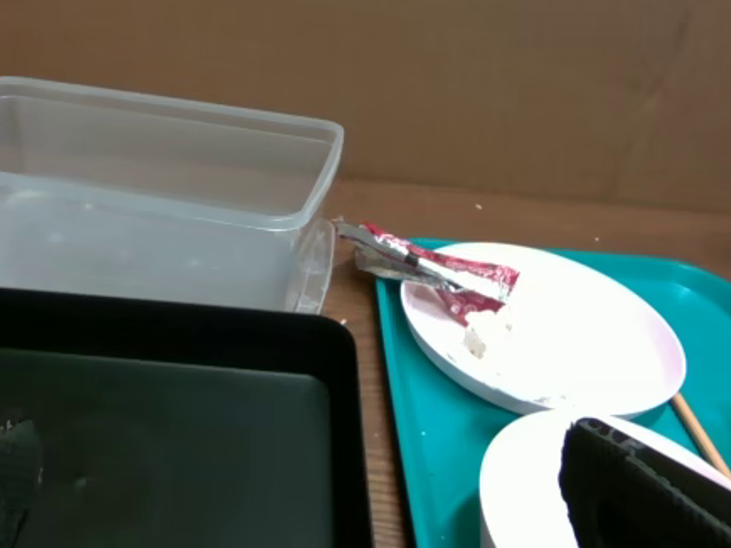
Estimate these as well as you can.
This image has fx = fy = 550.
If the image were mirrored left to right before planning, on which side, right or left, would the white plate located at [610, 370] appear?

Left.

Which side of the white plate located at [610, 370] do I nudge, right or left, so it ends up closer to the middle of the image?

Right.

